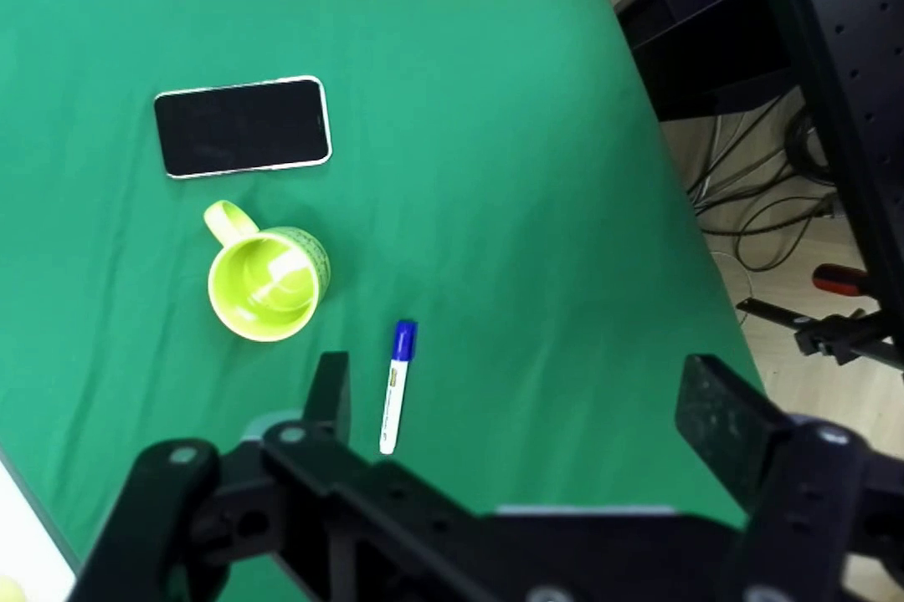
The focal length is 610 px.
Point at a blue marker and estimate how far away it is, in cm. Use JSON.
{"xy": [405, 327], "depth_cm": 56.8}
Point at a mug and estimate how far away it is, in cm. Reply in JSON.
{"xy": [268, 278], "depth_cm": 56.9}
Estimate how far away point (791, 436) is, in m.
0.118
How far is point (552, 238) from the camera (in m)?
0.563
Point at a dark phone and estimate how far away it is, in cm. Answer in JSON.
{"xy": [253, 126], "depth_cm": 54.3}
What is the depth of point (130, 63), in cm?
53.8
